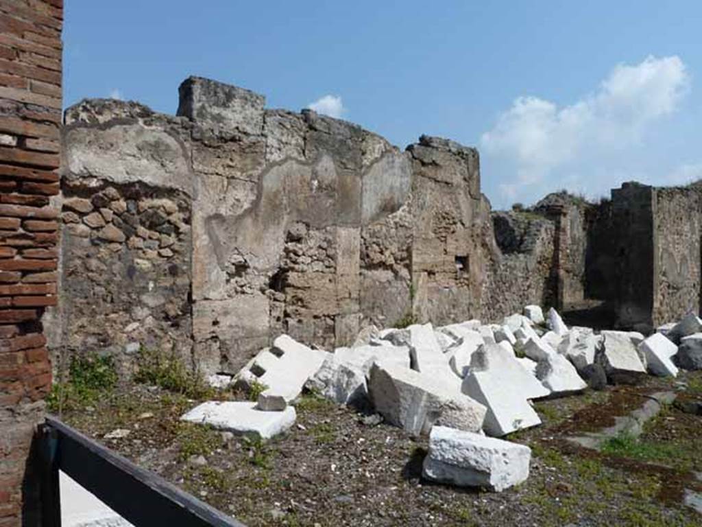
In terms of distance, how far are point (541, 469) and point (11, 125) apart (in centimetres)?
342

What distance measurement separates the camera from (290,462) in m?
3.75

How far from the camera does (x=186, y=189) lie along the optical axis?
17.0 feet

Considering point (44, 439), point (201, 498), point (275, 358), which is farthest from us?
point (275, 358)

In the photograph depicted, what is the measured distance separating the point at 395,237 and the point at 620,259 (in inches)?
254

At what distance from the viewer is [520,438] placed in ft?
15.7

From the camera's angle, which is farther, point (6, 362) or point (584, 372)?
point (584, 372)

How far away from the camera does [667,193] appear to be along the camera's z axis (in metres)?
12.1

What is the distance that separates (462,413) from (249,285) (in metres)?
2.29

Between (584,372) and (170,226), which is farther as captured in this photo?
(584,372)

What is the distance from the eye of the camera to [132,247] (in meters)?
4.88

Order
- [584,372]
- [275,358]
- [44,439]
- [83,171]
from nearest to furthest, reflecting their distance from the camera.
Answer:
[44,439], [83,171], [275,358], [584,372]

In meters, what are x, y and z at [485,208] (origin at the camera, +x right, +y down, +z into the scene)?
(1.93, -0.78, 9.23)

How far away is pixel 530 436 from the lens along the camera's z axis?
4.85 m

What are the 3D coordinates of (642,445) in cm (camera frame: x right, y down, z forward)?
(219, 137, 485)

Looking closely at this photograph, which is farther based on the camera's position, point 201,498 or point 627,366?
point 627,366

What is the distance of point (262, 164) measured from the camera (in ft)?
19.1

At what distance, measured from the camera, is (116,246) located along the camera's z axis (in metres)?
4.78

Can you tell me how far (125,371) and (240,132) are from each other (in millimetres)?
2222

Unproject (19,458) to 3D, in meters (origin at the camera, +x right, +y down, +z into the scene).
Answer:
(-1.30, 0.76, 2.51)

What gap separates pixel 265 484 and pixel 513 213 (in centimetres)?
1008

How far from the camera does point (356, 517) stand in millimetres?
3135

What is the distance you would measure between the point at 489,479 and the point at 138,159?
11.0ft
